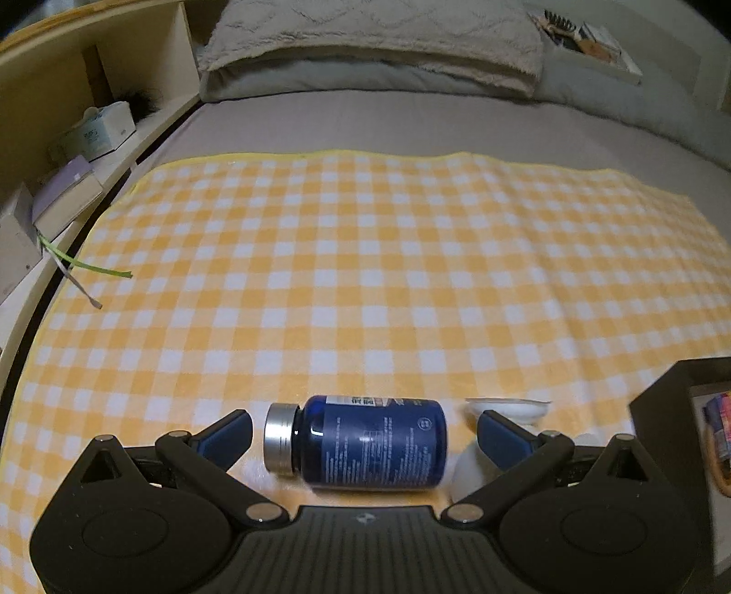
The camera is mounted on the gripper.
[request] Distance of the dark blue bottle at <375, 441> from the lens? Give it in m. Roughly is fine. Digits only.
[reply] 0.16
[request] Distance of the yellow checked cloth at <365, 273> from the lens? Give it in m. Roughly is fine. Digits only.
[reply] 0.29
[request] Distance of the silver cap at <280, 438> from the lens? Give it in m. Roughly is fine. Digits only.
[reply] 0.16
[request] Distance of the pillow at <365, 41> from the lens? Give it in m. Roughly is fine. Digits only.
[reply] 0.47
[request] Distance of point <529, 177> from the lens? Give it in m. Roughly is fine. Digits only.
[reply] 0.39
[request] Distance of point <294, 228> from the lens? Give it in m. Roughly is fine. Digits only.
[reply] 0.32
